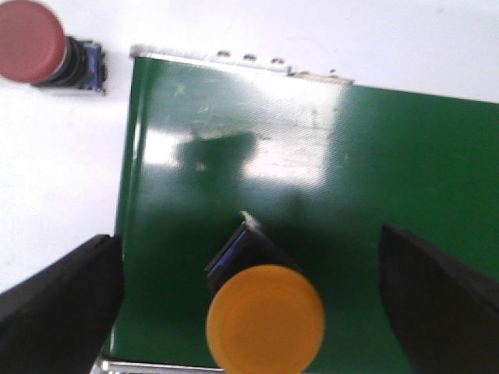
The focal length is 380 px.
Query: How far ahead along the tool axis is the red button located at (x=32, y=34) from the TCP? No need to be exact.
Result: Estimated 9 centimeters.
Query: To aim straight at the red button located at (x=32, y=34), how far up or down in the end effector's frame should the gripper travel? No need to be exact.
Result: That's 7 centimeters up, gripper frame.
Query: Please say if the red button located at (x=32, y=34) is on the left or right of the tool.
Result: Left.
